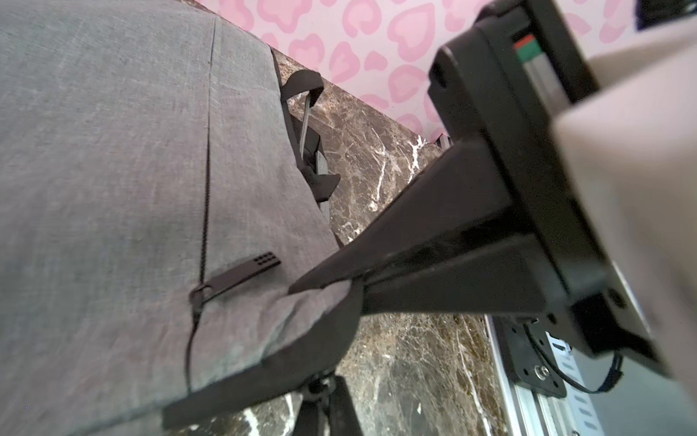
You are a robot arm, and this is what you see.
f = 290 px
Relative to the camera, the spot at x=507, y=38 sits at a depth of 72 millimetres.
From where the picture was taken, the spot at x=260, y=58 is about 287 millimetres away.
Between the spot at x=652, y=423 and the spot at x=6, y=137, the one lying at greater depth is the spot at x=652, y=423.
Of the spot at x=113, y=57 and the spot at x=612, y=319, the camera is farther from the spot at x=113, y=57.
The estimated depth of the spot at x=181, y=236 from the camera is 111 millimetres.
